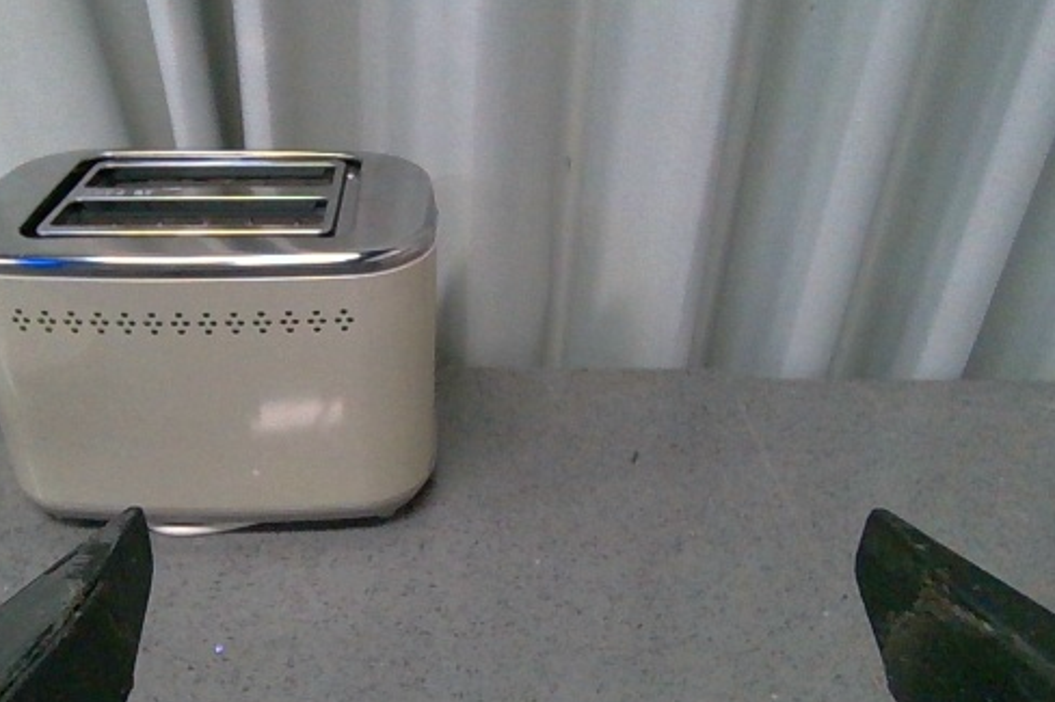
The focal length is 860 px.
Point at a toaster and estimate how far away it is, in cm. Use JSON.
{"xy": [202, 322], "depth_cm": 42.0}
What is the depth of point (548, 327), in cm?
68.9
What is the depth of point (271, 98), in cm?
57.8
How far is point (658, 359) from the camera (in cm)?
66.2
